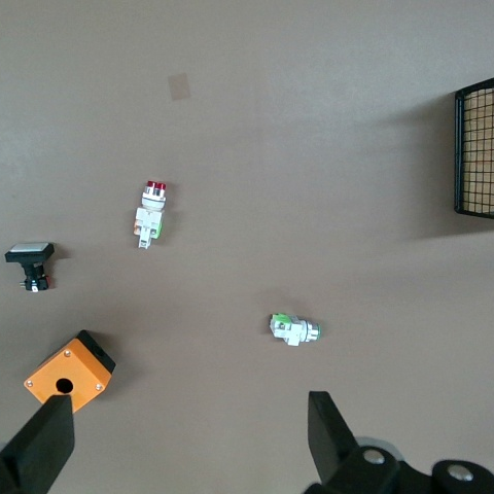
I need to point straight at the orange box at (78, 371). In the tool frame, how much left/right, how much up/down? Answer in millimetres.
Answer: Left 162 millimetres / down 113 millimetres
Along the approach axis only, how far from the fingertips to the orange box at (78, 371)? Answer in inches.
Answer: 12.4 inches
